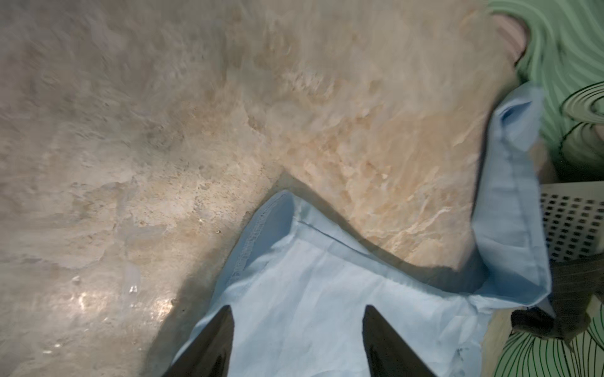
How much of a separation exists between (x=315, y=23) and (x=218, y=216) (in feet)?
0.474

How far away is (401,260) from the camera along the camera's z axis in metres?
0.264

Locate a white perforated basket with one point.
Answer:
[572,228]

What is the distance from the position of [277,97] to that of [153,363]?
195 millimetres

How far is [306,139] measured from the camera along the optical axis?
166mm

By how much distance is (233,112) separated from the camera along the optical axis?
0.137m

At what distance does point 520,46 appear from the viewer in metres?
0.285

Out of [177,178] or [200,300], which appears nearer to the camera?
[177,178]

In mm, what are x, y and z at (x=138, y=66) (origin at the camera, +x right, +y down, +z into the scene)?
(-84, -63, 111)

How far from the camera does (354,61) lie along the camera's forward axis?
0.170m

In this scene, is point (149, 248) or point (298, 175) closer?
point (149, 248)

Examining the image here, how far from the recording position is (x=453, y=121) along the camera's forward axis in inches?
9.89

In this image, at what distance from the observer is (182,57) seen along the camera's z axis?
0.119 m

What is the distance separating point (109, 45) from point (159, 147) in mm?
49

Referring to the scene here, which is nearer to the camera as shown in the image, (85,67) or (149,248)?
(85,67)

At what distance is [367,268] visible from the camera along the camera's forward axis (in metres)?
0.203

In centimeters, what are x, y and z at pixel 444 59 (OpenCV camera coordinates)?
(15.3, -13.0, 21.9)

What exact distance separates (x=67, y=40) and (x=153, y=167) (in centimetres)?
6.2
